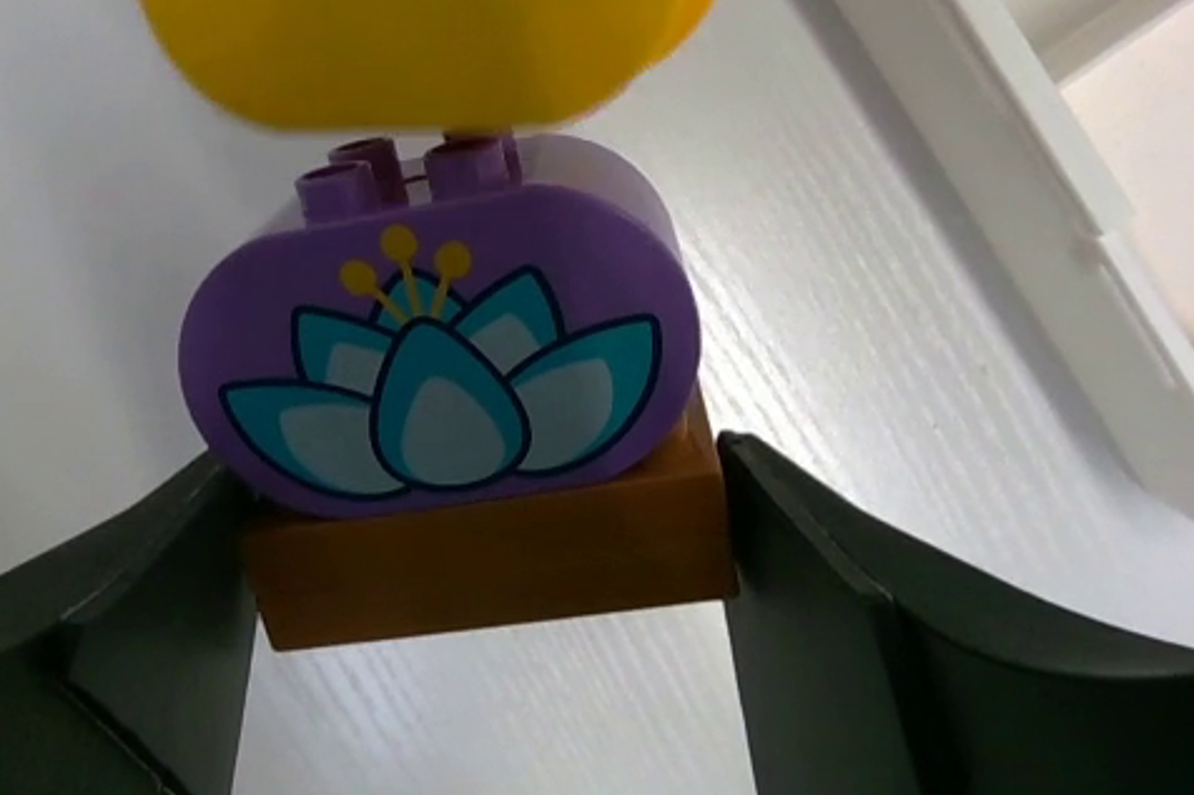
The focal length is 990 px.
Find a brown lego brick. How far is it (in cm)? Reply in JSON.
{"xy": [633, 540], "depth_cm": 12.3}
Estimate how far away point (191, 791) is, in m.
0.105
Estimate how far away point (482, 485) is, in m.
0.121
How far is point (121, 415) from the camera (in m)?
0.234
